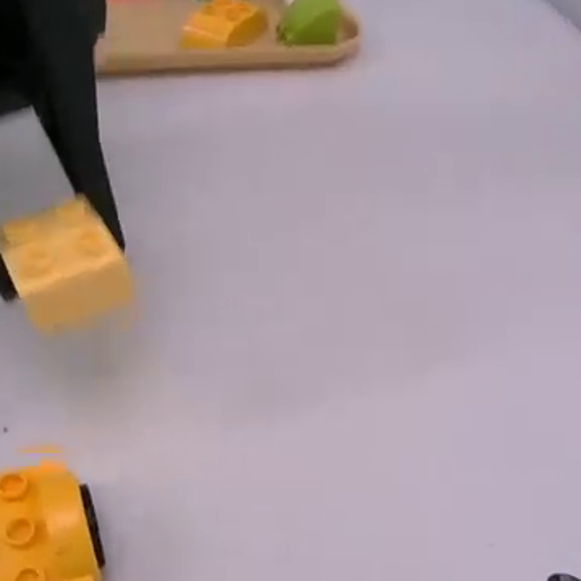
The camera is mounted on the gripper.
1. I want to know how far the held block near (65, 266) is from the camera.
18.5 cm.
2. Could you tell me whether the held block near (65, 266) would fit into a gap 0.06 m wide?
Yes.
